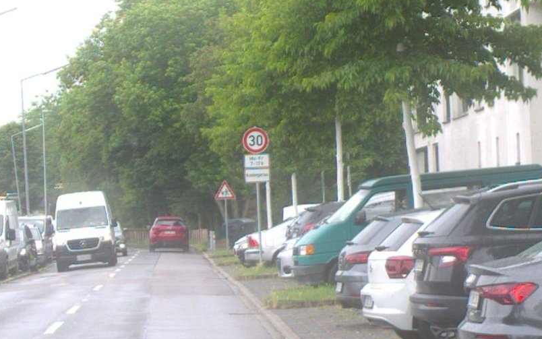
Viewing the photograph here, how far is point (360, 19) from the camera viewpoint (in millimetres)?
35828

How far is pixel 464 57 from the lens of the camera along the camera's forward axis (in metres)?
37.0

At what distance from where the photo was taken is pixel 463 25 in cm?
3588

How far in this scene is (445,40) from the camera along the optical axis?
3589 cm

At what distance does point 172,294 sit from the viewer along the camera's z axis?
53871 mm

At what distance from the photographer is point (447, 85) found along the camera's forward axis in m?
35.4

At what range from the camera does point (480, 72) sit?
3679 cm

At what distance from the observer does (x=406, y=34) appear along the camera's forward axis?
34.7 metres

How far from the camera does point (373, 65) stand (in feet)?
126
